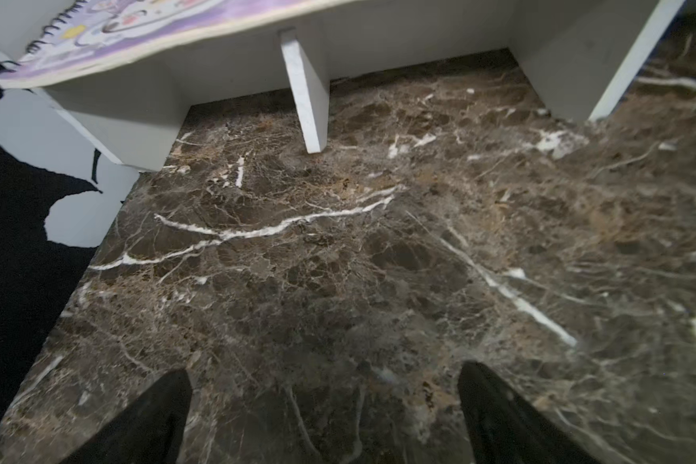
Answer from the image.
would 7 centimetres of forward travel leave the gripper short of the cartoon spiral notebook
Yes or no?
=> yes
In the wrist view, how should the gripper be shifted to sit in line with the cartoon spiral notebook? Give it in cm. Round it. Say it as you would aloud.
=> left by fourteen centimetres / up by twelve centimetres
